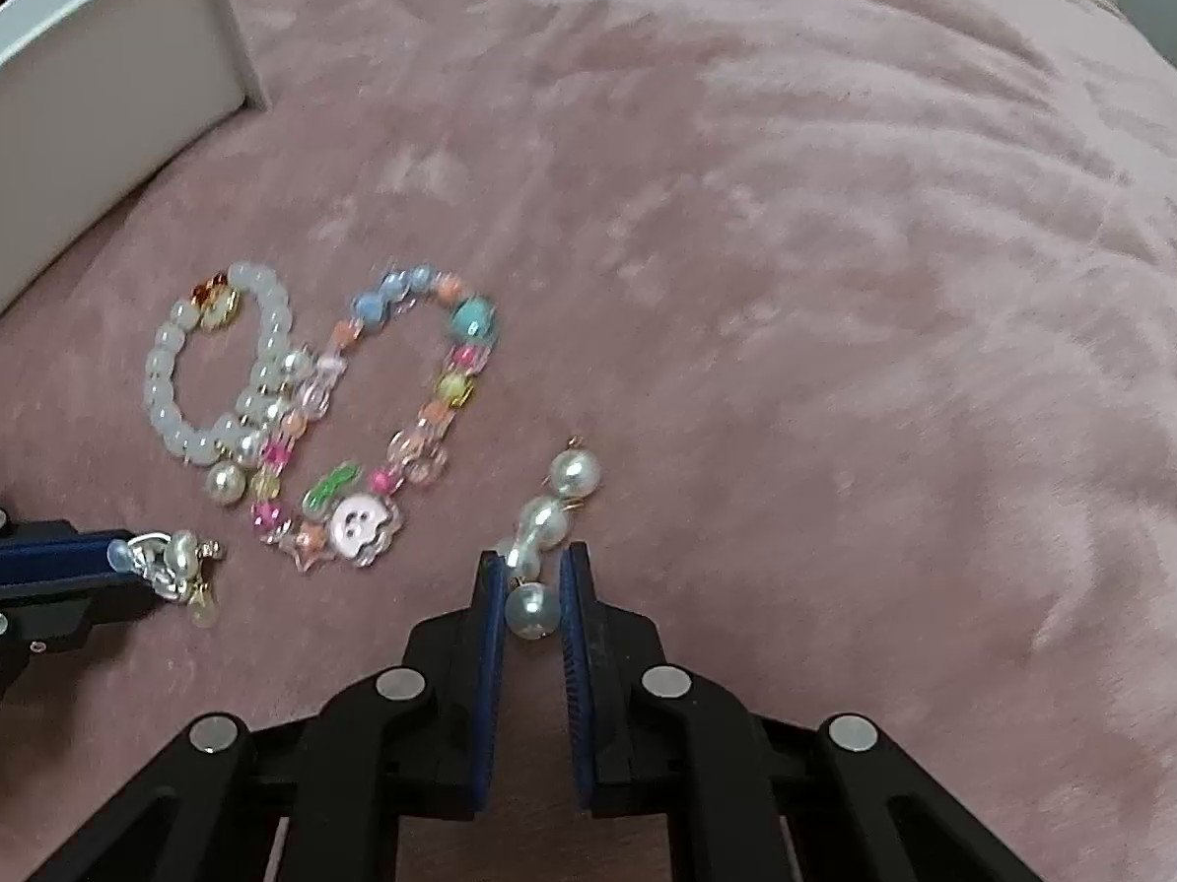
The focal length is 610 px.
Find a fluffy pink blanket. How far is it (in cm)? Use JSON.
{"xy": [921, 319], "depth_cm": 14.5}
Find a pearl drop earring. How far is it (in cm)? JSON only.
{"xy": [532, 612], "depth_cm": 12.7}
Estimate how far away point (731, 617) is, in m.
0.120
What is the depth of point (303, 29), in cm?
28.3
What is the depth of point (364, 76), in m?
0.240
